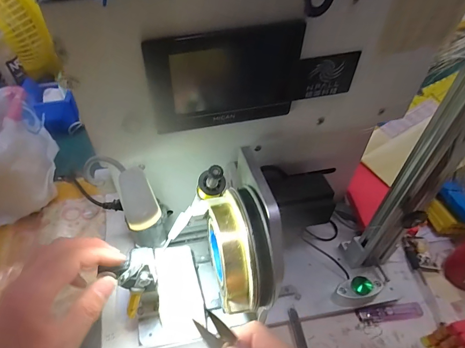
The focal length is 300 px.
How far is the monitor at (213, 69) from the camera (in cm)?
27.8
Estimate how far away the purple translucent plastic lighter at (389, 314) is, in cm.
39.6
